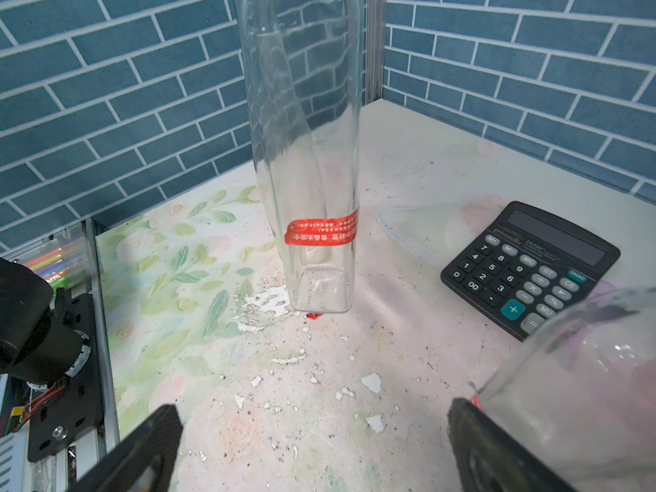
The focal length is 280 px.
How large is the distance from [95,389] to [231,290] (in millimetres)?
186

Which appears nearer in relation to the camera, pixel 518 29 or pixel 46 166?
pixel 46 166

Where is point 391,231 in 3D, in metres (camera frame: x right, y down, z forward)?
(0.096, -0.020, 0.435)

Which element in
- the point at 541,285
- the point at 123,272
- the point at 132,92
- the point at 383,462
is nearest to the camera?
the point at 383,462

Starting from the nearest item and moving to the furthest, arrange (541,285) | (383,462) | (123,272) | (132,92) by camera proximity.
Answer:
1. (383,462)
2. (541,285)
3. (123,272)
4. (132,92)

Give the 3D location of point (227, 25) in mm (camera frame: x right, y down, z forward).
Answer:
(-188, -380, 509)

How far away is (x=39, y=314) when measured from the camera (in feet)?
0.863

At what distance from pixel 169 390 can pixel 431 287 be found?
33.8 centimetres

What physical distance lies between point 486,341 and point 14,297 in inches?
19.11

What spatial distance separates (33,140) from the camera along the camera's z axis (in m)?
0.416

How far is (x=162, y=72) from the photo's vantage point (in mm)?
478

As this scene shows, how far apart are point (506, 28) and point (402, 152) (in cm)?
23.8

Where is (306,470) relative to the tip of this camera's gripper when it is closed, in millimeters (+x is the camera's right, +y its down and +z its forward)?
(-13, 138, 153)

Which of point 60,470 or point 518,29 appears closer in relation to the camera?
point 60,470

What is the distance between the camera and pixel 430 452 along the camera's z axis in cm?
25.2

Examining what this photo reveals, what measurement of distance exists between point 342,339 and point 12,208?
60.2cm

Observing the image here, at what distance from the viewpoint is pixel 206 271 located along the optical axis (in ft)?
1.345

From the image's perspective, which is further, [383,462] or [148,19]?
[148,19]

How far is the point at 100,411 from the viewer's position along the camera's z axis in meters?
0.281

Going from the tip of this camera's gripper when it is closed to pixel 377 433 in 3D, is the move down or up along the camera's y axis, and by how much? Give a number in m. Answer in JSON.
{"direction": "down", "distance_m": 0.113}

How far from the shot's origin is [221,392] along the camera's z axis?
0.965 ft

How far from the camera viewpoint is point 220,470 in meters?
0.248

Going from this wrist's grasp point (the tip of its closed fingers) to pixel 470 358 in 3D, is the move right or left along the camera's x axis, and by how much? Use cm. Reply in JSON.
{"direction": "right", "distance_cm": 15.7}

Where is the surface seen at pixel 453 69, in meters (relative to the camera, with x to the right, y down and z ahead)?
(0.256, -0.339, 0.606)

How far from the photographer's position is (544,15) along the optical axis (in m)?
0.461

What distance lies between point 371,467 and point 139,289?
37.8cm

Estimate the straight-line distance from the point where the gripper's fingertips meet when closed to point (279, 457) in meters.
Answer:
0.212
